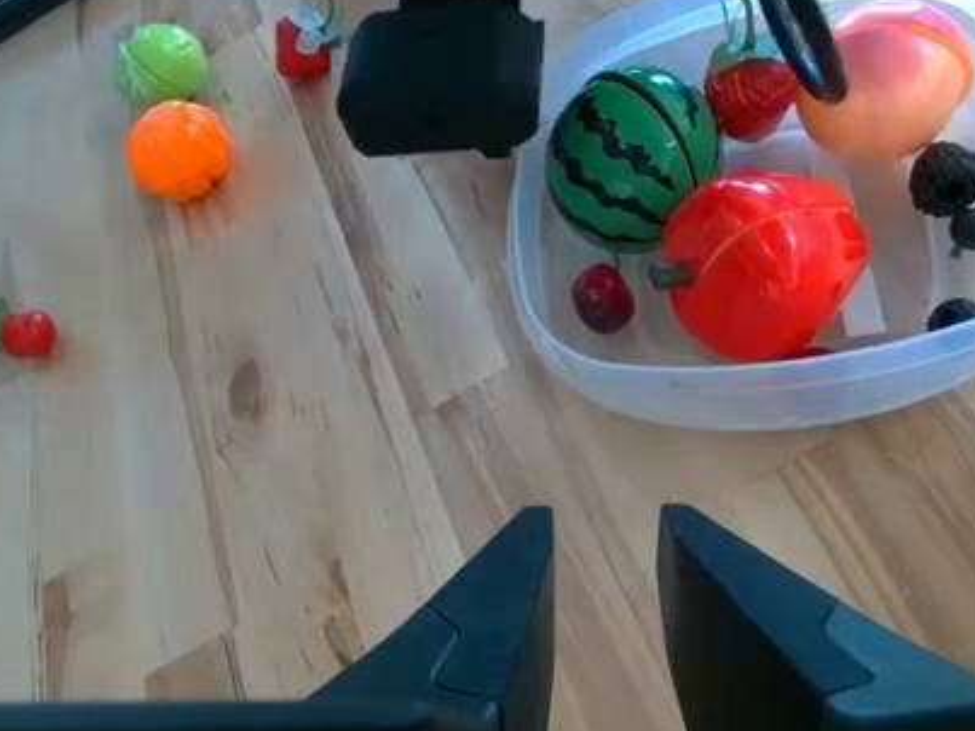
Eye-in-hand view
### Work out whether, in its camera frame, the gripper shifts up or down to point straight at the orange ball at [177, 139].
up

### What 3D move, in the hand's own frame, puts the fingertips on the dark-striped green watermelon? I need it in cm.
right by 2.3 cm / up by 4.4 cm / forward by 19.2 cm

### Check: the orange ball at [177, 139] lies to the left of the end effector?
yes

